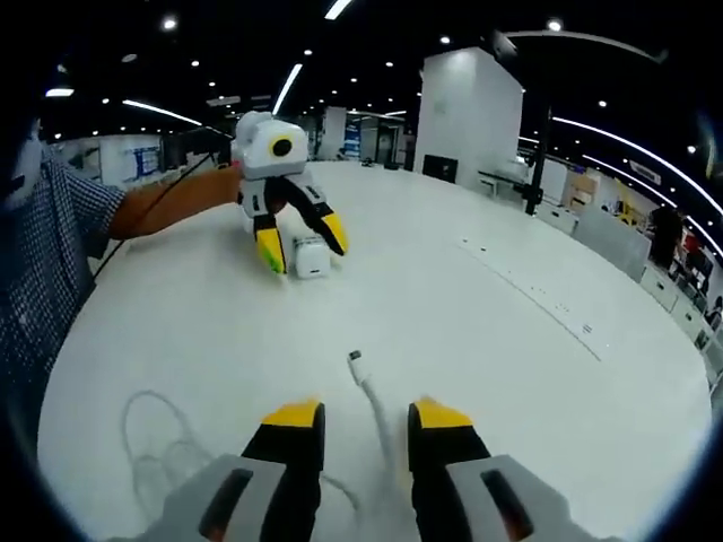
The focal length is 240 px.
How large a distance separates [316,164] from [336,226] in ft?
4.132

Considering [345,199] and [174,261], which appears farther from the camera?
[345,199]

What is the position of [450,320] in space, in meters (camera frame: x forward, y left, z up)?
(0.198, -0.074, -0.030)

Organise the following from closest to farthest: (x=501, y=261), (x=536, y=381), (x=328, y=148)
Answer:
1. (x=536, y=381)
2. (x=501, y=261)
3. (x=328, y=148)

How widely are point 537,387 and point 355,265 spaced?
0.216 metres

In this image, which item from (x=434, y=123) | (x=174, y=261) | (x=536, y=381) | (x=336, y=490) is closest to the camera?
(x=336, y=490)

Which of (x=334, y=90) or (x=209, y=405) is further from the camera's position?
(x=334, y=90)

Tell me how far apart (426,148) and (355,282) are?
3123 mm

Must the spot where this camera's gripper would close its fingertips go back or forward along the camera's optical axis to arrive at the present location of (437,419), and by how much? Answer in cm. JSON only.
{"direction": "back", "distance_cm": 4.4}

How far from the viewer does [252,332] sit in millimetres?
167

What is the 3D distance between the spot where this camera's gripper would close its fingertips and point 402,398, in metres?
0.018

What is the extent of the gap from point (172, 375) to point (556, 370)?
0.300 metres

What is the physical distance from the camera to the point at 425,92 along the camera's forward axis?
2.300 metres

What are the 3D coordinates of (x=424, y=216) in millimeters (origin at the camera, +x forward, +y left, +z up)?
(468, -121, 143)

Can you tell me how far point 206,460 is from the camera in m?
0.080

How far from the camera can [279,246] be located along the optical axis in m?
0.216

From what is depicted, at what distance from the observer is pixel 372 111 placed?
16.520 feet

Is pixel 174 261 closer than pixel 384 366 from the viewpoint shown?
No

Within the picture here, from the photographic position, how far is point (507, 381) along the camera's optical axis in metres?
0.142

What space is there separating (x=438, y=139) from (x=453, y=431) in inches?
123.52

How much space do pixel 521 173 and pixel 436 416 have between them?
2599mm

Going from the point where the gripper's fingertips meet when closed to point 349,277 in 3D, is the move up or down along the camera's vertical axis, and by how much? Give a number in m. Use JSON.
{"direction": "up", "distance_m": 0.064}

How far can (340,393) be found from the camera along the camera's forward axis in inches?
5.23

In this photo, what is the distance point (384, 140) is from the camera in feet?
17.463

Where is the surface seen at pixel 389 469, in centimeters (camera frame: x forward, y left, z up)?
(9.4, -1.2, -9.3)

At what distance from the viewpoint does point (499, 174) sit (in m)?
2.030

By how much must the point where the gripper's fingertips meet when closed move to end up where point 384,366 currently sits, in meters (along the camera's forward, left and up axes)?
(0.026, -0.001, 0.002)
